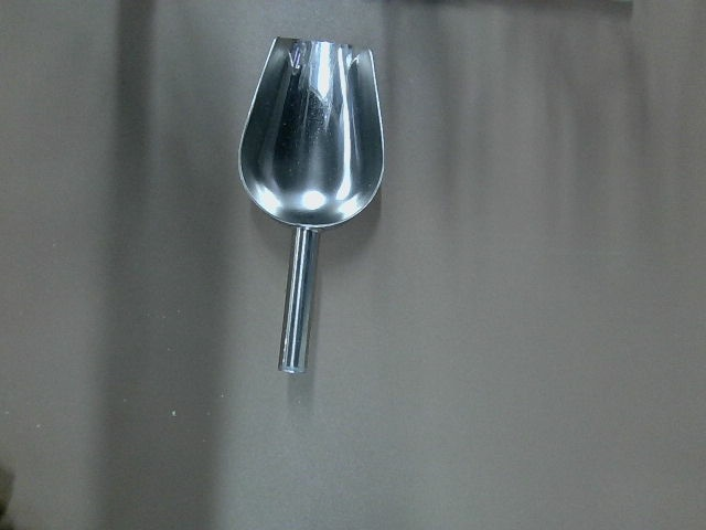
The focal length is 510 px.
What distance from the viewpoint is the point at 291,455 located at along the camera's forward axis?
0.381 metres

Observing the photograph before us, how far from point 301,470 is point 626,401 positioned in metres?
0.255

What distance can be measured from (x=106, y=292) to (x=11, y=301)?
2.67 inches

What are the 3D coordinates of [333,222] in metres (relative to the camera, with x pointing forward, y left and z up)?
(0.336, 0.014, 0.027)

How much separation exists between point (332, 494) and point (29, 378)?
238 mm

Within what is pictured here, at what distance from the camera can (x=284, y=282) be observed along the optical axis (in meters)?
0.380

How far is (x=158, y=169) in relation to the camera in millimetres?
375

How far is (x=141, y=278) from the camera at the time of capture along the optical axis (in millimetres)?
374

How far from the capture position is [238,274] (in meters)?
0.378

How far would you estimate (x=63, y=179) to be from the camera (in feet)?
1.216

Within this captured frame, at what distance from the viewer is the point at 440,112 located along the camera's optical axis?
0.386 meters

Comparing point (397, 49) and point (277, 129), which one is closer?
point (277, 129)

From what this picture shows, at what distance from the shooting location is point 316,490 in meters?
0.382

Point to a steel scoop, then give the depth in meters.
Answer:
(311, 133), 0.357 meters

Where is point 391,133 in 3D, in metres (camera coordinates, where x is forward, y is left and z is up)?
(0.384, -0.028, 0.098)

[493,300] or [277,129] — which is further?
[493,300]

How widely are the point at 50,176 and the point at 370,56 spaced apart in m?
0.246

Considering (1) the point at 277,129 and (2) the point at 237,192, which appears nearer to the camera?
(1) the point at 277,129
